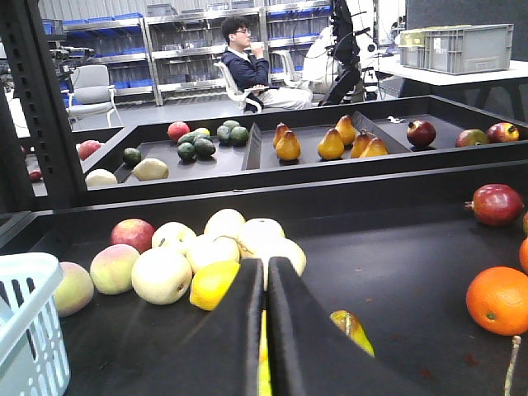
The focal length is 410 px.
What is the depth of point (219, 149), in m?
1.40
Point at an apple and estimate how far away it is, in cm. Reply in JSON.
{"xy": [421, 132], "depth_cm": 116.4}
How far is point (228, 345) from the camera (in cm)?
7.3
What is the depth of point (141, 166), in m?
1.08
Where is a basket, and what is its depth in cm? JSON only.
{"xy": [34, 360], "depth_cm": 39.5}
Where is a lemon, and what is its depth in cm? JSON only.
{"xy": [211, 282], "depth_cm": 56.0}
